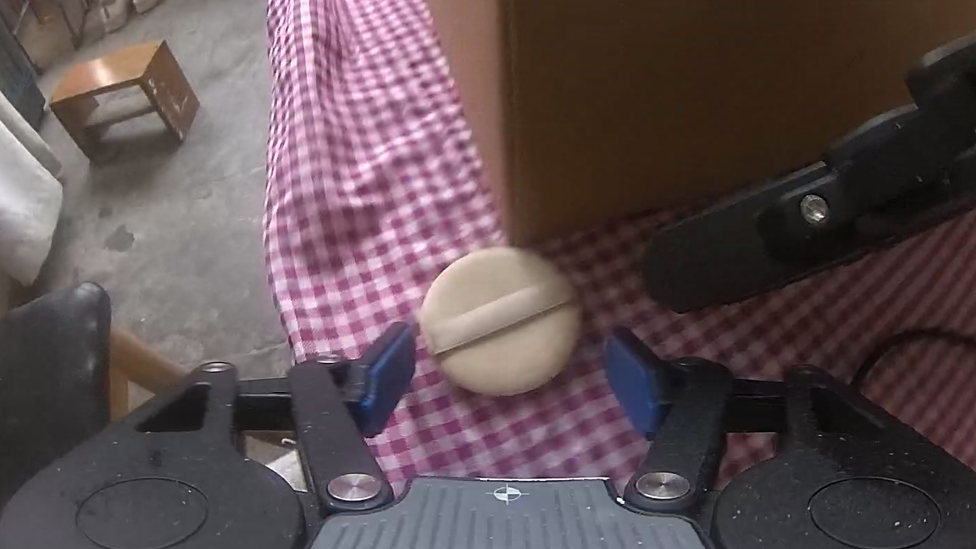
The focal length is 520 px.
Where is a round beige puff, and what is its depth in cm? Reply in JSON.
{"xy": [498, 315], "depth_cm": 14.1}
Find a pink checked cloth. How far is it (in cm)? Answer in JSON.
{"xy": [378, 197], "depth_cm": 19.0}
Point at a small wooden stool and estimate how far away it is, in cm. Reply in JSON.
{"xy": [151, 68], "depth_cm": 73.8}
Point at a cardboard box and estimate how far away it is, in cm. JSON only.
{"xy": [633, 64], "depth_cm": 12.3}
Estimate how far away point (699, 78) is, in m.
0.133
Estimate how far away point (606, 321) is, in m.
0.165
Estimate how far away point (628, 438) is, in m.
0.141
